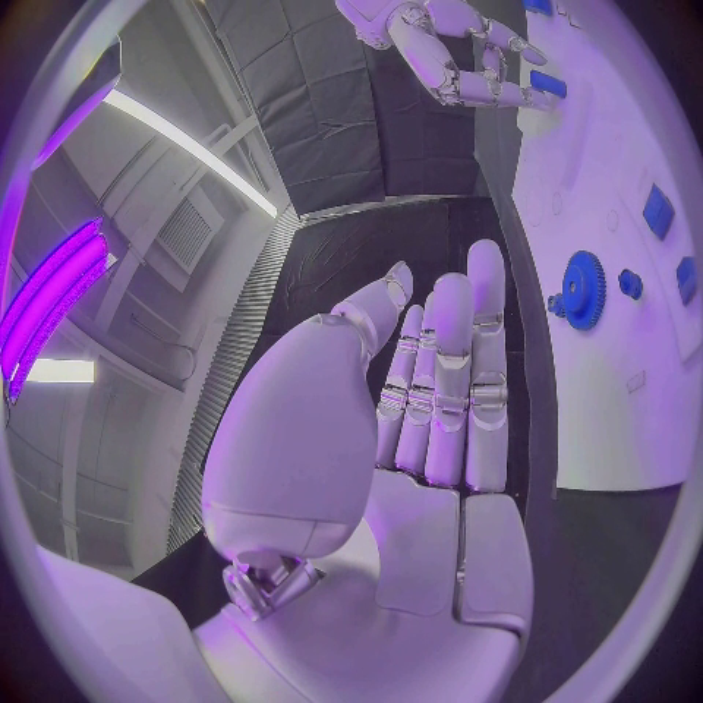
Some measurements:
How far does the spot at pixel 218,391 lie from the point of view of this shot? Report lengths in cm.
roughly 116.1cm
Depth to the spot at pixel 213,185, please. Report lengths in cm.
roughly 148.5cm
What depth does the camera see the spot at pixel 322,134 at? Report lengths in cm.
roughly 88.2cm
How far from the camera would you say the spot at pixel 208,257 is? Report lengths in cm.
roughly 163.0cm
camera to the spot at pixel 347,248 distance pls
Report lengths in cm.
roughly 112.7cm
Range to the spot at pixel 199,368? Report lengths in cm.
roughly 130.0cm
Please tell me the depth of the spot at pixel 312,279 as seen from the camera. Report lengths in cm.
roughly 115.7cm
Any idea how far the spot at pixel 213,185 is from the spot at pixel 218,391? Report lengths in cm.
roughly 173.0cm
